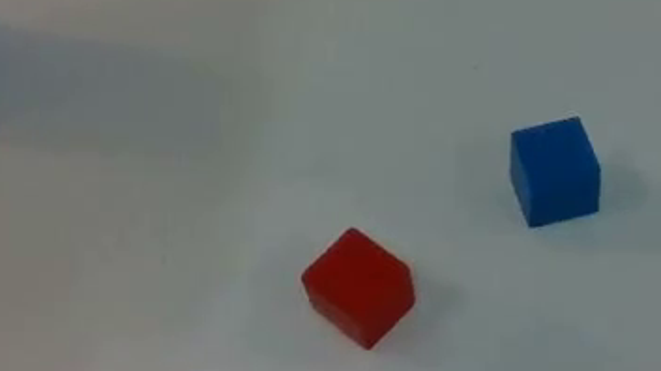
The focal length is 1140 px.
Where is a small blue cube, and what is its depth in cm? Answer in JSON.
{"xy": [555, 165], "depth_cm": 44.1}
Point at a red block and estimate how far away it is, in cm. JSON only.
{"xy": [360, 285], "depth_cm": 42.1}
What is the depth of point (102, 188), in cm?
48.8
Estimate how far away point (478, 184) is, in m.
0.474
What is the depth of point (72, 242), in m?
0.473
